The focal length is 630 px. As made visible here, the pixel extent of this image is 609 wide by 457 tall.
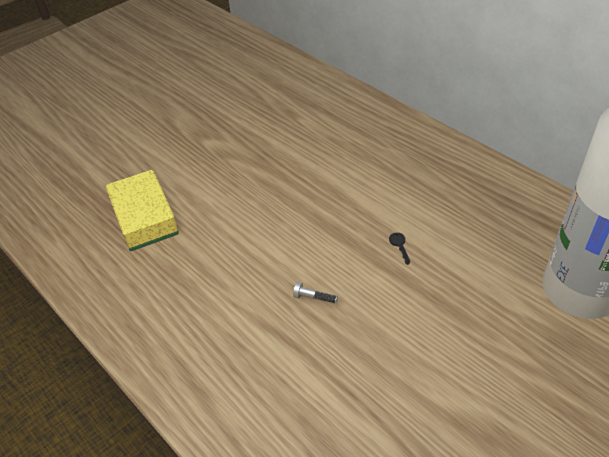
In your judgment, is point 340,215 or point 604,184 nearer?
point 604,184

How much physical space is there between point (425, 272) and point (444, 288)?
3.2 centimetres

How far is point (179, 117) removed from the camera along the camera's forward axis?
100.1cm

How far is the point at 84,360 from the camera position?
1694 millimetres

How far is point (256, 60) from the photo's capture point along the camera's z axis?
110.2 centimetres

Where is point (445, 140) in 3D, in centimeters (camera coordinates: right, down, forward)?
(20.9, -13.0, 92.7)

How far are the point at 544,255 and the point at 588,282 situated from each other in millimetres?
109

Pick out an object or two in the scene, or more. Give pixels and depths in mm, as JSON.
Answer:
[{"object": "bolt", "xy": [312, 293], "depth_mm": 733}, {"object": "sponge", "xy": [142, 210], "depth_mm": 811}, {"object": "key", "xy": [399, 242], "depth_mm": 792}]

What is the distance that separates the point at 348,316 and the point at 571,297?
0.248 meters

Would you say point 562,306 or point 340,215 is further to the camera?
point 340,215

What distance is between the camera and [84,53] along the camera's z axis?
114.9cm

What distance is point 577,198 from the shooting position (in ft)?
2.046

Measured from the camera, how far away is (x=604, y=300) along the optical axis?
2.225 ft

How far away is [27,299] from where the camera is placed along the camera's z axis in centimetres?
184.7

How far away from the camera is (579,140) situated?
972mm

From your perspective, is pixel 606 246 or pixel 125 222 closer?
pixel 606 246

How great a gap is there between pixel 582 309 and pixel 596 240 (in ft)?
0.358

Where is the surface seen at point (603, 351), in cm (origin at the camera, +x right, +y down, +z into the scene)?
(32.3, 13.3, 67.5)
